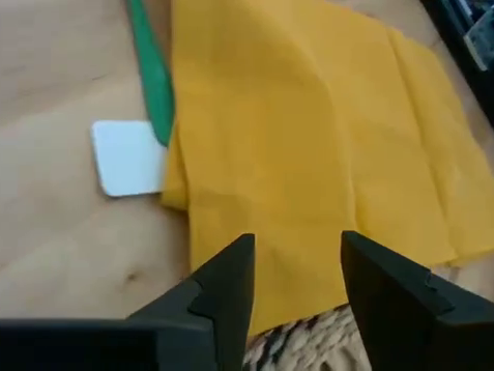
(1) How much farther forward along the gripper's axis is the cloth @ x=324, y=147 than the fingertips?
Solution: 100 millimeters.
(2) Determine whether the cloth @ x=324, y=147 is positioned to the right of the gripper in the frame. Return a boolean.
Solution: True
